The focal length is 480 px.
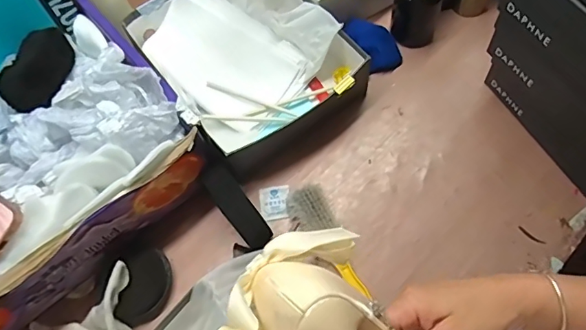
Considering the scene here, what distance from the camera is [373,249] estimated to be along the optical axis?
2.202ft

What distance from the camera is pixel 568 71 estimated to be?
1.706ft

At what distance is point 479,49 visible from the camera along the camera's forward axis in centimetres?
77.0

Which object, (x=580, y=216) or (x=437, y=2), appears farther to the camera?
(x=437, y=2)

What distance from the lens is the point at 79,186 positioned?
0.575 meters

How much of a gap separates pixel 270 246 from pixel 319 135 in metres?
0.396

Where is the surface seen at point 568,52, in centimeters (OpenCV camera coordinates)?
(31.5, -12.8, 50.3)

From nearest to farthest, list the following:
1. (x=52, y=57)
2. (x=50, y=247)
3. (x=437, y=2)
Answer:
(x=50, y=247), (x=52, y=57), (x=437, y=2)

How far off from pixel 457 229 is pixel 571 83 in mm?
254

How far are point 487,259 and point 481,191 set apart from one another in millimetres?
98

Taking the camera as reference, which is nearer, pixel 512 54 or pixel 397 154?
pixel 512 54

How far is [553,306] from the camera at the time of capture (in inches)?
13.90

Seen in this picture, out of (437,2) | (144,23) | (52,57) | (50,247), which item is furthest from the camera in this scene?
(144,23)

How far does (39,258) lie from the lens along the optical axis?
55.8 cm

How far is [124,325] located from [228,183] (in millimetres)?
211

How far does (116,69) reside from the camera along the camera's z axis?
59.6cm

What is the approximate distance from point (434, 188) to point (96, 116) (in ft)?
1.506

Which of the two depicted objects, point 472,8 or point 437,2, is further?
point 472,8

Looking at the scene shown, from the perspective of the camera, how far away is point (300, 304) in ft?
1.061

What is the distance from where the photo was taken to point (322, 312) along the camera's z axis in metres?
0.323

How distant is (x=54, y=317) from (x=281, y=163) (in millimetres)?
352

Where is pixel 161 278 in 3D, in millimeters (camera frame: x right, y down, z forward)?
(-165, 144, 660)

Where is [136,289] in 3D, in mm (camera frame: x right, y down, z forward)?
(-192, 154, 649)
